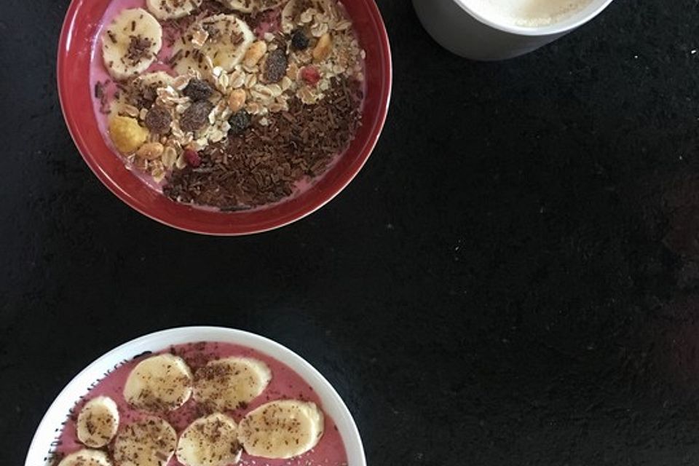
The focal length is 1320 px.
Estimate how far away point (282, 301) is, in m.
0.608
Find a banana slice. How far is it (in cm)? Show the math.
Pixel: (282, 429)
Opposite edges: (238, 437), (323, 421)
Span in pixels = sqrt((323 - 238)^2 + (437 - 421)^2) = 86 px
Physical span ≈ 3.9 cm
Distance = focal length * physical span / span in pixels = 1320 * 3.9 / 86 = 59.9 cm
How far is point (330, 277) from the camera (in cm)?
60.8
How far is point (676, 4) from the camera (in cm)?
61.3
